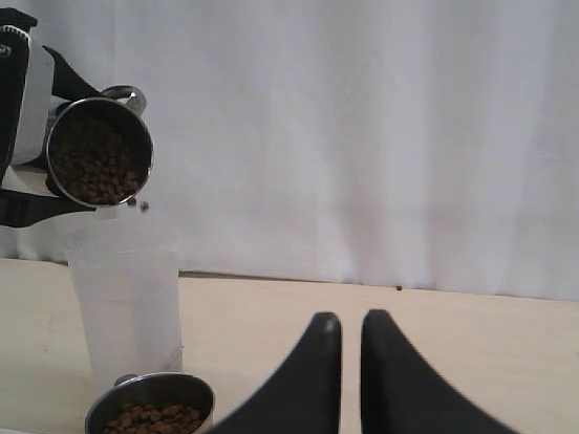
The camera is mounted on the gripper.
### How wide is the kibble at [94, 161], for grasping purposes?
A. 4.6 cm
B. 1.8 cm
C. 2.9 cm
A

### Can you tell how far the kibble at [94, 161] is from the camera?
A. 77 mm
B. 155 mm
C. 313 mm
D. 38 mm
C

